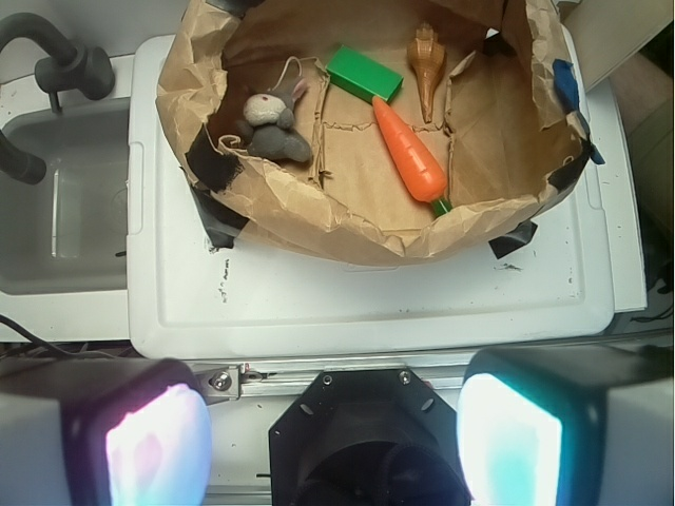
Compare the paper bowl @ <315, 227> with the white worktop @ <369, 302>: which one is closer to the camera?
Answer:
paper bowl
The carrot @ <409, 155>: how wide? Report lengths in metres. Leave out the unit.
Answer:
0.026
What's the overall length of the carrot @ <409, 155>? Report lengths in metres. Leave out the unit.
Answer:
0.098
